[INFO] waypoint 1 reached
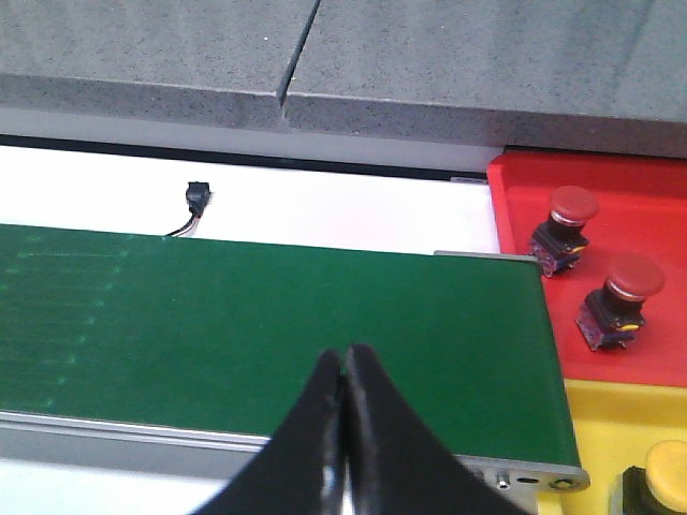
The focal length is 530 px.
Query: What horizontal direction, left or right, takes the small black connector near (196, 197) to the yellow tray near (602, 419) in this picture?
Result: right
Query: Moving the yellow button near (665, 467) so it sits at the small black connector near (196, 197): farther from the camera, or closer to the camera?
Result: farther
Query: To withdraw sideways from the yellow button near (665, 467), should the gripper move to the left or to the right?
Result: left
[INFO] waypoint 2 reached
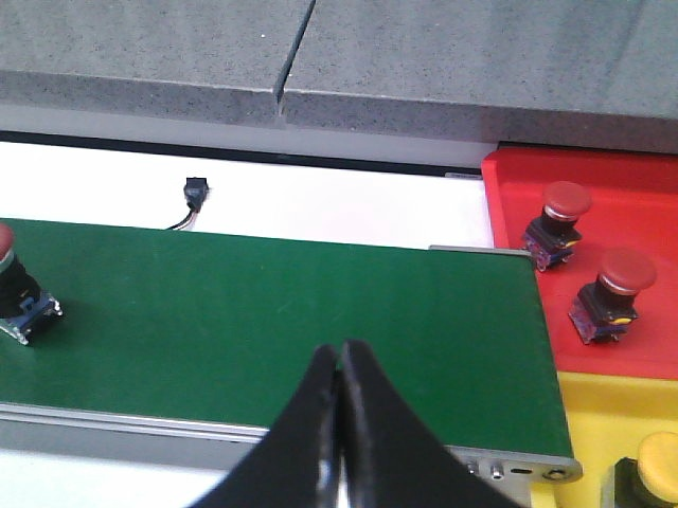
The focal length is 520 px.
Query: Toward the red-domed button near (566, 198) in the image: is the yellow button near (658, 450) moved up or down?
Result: up
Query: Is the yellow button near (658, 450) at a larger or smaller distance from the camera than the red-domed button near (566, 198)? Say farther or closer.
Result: closer
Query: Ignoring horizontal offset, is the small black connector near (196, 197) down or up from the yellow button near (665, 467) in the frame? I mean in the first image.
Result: up
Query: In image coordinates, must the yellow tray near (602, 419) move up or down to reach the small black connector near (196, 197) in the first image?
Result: up
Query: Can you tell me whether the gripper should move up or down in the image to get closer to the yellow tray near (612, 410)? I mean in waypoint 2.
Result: down
